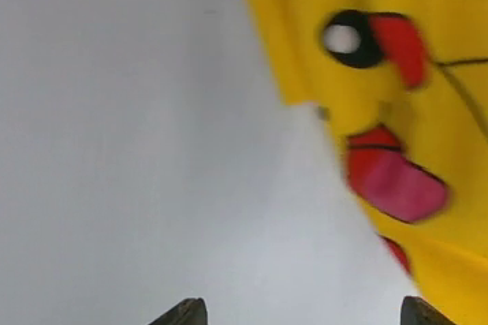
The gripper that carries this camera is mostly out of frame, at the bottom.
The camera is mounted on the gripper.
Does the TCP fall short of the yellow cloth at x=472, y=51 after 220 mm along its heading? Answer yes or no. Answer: no
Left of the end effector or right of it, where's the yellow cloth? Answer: right
